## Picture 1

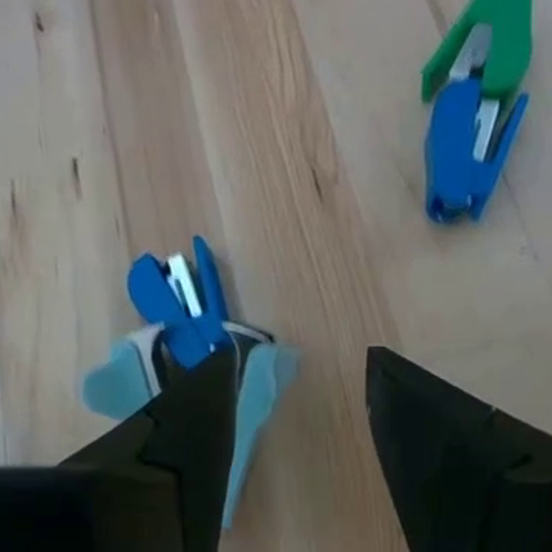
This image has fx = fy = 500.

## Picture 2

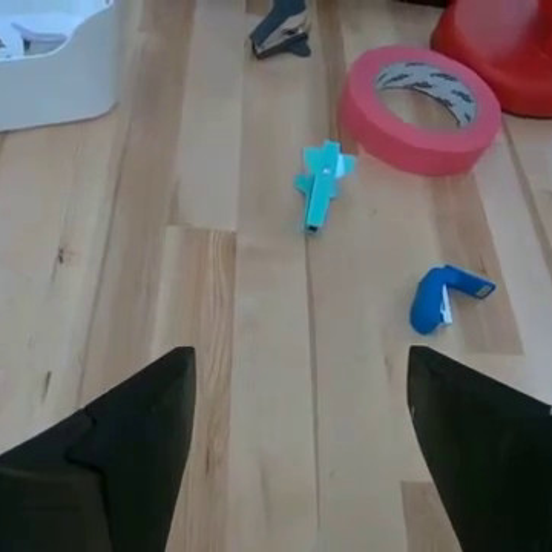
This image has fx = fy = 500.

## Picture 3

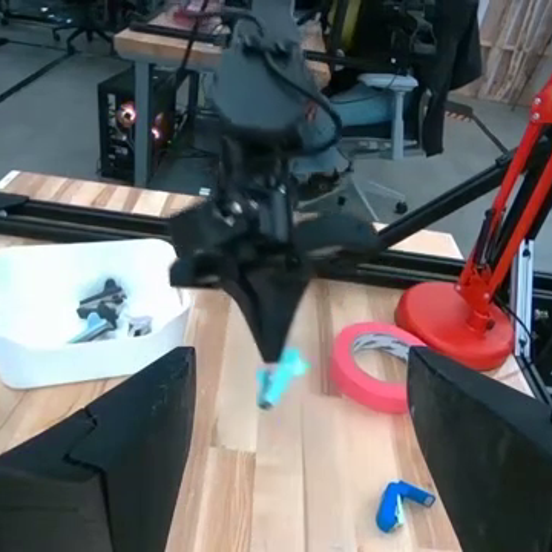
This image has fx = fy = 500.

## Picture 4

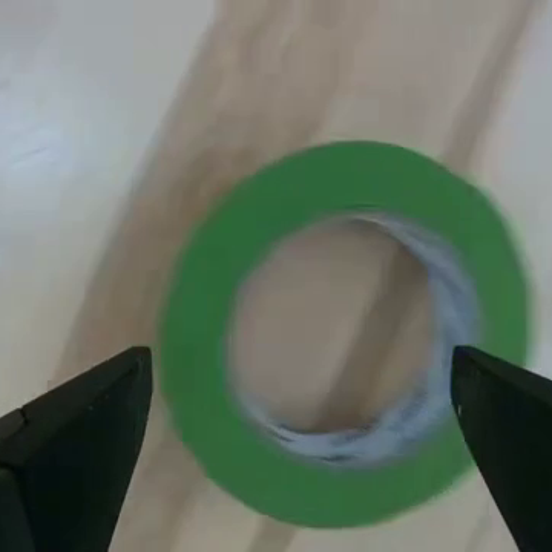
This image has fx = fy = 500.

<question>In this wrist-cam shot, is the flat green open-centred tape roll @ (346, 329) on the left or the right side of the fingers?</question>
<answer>right</answer>
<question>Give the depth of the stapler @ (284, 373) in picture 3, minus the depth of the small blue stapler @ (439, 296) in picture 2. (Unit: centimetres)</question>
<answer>13.1</answer>
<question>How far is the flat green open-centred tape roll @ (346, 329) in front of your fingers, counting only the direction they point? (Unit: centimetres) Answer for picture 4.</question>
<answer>6.2</answer>
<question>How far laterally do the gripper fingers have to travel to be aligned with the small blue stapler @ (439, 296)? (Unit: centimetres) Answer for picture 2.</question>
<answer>right: 9.5</answer>
